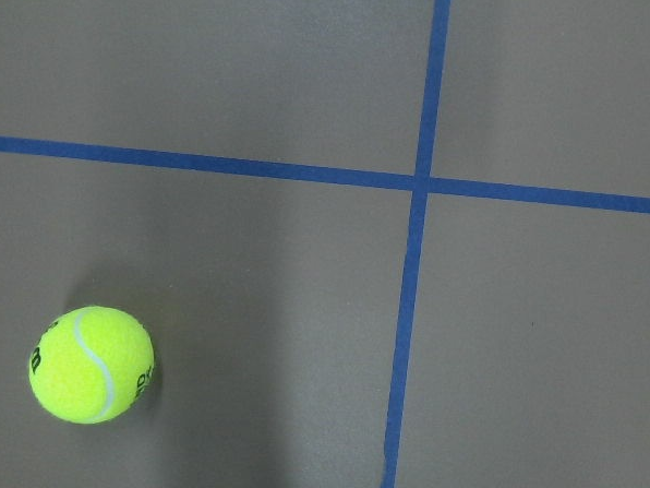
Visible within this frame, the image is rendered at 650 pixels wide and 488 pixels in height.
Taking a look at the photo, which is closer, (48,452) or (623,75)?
(623,75)

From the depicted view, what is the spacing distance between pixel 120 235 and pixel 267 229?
0.323 feet

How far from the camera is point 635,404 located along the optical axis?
1.112ft

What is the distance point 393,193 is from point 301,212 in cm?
6.1

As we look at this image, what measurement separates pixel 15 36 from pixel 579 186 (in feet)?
1.250

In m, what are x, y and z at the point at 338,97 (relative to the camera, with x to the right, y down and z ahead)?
(0.009, -0.095, 0.326)

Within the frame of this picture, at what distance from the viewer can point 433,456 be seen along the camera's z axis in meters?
0.343

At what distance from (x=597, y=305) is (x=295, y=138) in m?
0.227

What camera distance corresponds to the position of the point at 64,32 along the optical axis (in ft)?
1.065

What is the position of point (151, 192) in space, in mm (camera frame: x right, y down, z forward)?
(-115, -34, 332)

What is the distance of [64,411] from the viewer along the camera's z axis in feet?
0.917

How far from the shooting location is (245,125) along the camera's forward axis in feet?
1.076

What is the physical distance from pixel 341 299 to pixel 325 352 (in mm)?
37

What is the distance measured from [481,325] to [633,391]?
11.1cm

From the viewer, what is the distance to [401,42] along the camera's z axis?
1.059ft

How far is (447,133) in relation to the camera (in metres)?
0.327

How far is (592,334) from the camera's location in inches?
13.21

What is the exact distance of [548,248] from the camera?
0.331 metres

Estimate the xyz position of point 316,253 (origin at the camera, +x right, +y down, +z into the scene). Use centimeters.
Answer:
(-0.5, 0.7, 33.4)
